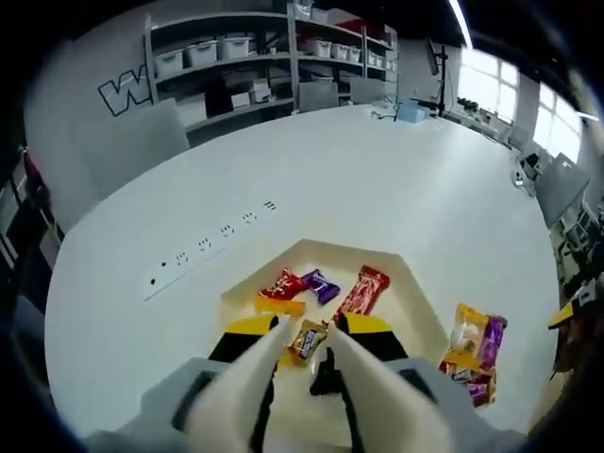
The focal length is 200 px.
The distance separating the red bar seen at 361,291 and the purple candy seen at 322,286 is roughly 4.1 centimetres.
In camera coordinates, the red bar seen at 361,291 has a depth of 18.5 centimetres.
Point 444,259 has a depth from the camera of 22.4 centimetres.
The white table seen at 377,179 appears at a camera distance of 37.6 centimetres.
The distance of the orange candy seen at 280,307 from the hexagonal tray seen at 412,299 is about 13.1 centimetres.
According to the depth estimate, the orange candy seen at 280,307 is 17.9 centimetres from the camera.
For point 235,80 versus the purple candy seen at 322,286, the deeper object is point 235,80.
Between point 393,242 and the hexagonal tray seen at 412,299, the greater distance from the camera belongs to point 393,242.
